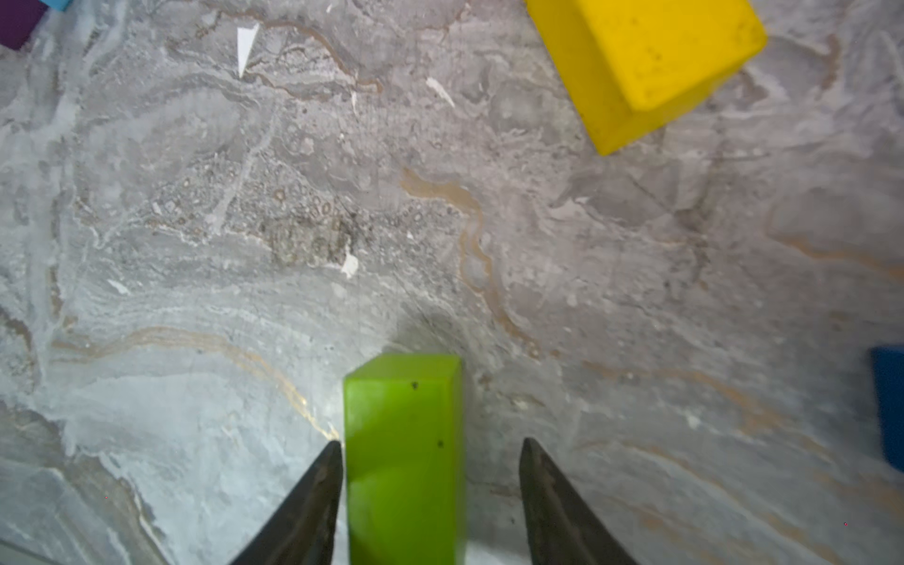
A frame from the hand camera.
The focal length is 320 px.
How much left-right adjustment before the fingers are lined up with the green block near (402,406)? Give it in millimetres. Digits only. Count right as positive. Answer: -9
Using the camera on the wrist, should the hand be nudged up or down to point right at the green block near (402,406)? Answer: up
